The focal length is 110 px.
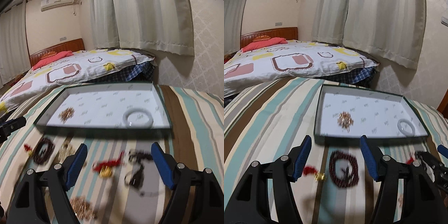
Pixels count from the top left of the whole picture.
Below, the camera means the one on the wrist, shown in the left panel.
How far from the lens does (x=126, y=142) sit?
0.195m

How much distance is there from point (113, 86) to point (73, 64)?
1.914ft

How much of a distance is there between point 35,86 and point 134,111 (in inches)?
25.23

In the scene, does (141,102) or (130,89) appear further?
(130,89)

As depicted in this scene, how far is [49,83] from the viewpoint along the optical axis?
0.566 m

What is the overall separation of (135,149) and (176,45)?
74.3 cm

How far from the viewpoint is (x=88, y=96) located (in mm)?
360

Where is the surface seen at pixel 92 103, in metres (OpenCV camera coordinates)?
(-0.058, -0.027, 0.321)

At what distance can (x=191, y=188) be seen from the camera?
0.313ft

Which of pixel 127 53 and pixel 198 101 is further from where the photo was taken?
pixel 127 53

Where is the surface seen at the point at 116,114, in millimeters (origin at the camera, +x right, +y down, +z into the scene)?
(10, 7, 263)

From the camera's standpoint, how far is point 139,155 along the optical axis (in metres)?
0.165

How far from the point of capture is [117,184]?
5.25 inches

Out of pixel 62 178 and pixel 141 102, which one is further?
pixel 141 102

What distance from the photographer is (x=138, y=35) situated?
2.378ft

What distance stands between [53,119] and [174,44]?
0.823 metres

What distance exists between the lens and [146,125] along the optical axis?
0.721 feet

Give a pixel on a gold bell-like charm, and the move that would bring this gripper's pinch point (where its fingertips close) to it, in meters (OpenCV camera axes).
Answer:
(107, 168), offset (-0.017, 0.045, 0.025)
